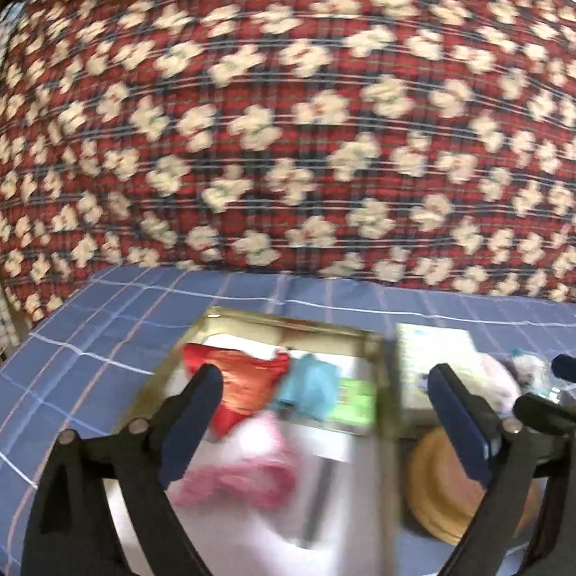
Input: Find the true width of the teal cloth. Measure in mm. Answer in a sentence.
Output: I'd put it at 46 millimetres.
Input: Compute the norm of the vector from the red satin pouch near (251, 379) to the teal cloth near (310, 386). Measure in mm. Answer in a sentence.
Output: I'd say 48 millimetres.
